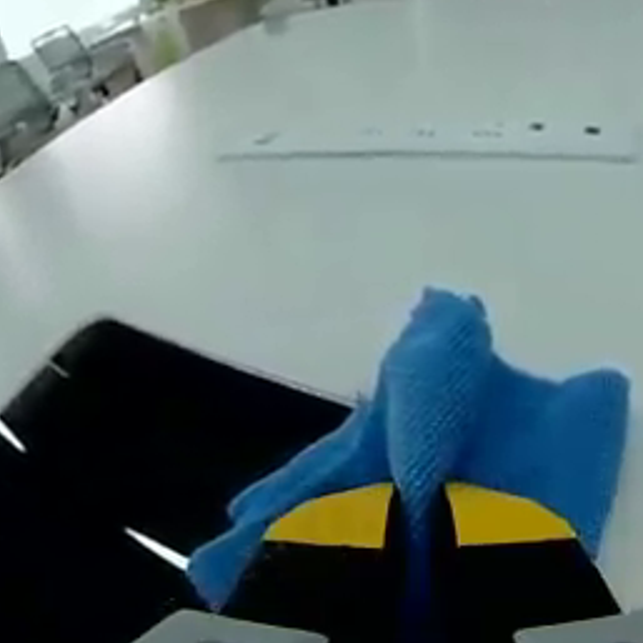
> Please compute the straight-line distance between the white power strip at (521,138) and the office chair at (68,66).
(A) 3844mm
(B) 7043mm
A
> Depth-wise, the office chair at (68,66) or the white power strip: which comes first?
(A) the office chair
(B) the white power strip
B
